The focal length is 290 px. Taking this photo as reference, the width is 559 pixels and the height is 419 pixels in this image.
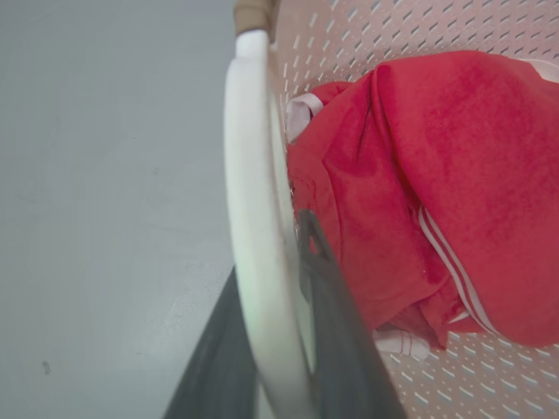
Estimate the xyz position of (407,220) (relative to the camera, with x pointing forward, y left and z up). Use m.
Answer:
(0.205, -0.094, -0.008)

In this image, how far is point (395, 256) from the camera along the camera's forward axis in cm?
19.8

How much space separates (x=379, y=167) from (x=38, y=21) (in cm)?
44.7

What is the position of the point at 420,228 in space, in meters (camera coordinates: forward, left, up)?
(0.203, -0.103, -0.014)

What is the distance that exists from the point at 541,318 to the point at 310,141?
0.645 feet

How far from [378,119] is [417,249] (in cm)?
10.0

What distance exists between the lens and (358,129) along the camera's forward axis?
0.692 feet

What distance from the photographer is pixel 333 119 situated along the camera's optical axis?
0.209 metres

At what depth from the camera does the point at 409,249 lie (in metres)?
0.202

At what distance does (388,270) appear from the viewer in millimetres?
195

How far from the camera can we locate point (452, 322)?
20.2 cm

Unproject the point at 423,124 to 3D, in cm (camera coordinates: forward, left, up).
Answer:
(19.1, -10.0, 5.9)

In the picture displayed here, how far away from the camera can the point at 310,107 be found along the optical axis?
21.2cm

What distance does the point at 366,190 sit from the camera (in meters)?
0.203

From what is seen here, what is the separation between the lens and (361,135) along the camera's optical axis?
0.702ft
